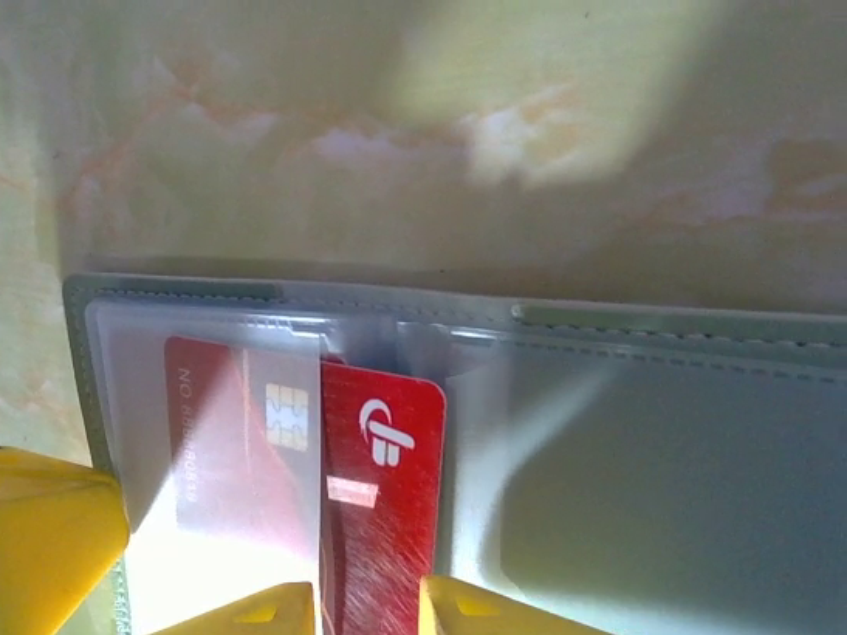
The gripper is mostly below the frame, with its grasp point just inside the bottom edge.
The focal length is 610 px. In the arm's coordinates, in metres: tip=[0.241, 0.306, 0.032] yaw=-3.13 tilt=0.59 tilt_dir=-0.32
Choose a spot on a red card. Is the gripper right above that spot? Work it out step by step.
Red card: pixel (384, 418)
Going straight down, the gripper lands at: (402, 573)
Gap right in the picture ≈ -0.002 m
Gap up in the picture ≈ 0.028 m
Picture right, in the arm's axes = (cos(yaw), sin(yaw)) = (cos(-3.13), sin(-3.13)) = (-1.000, -0.012)
Picture up, in the arm's axes = (-sin(yaw), cos(yaw)) = (0.012, -1.000)
Move = gap right × picture right + gap up × picture up = -0.002 × (-1.000, -0.012) + 0.028 × (0.012, -1.000) = (0.002, -0.028) m
Target = tip + move = (0.241, 0.306) + (0.002, -0.028) = (0.243, 0.278) m
Distance to move = √(0.002² + (-0.028)²) = 0.028 m
Lined up (within 0.02 m)? 0.028 ≥ 0.02, so no
